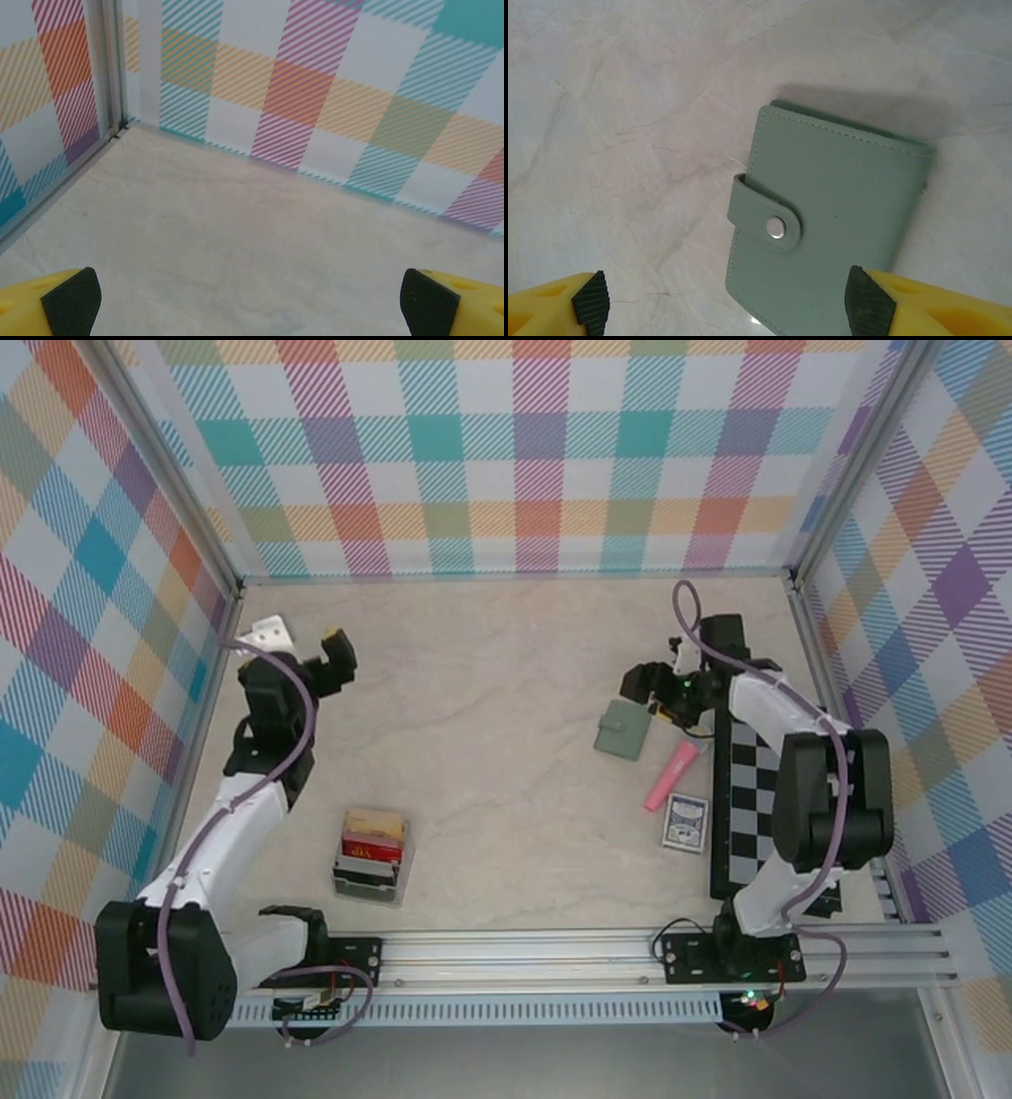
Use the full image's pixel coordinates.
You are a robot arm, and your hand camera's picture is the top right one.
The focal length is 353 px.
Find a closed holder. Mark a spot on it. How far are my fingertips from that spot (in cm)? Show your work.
Where the fingertips would meet: at (726, 289), depth ≈ 9.3 cm
Closed holder: at (833, 210), depth ≈ 14.6 cm
Ahead = object depth - fingertip depth = 14.6 - 9.3 = 5.3 cm
Right of the fingertips ≈ 4.5 cm
Down from the fingertips ≈ -1.3 cm
Total distance = sqrt(ahead^2 + right^2 + down^2) = sqrt(5.3^2 + 4.5^2 + (-1.3)^2) = 7.1 cm
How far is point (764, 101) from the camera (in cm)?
18.0
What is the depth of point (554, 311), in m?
0.069
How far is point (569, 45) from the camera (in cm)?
28.7
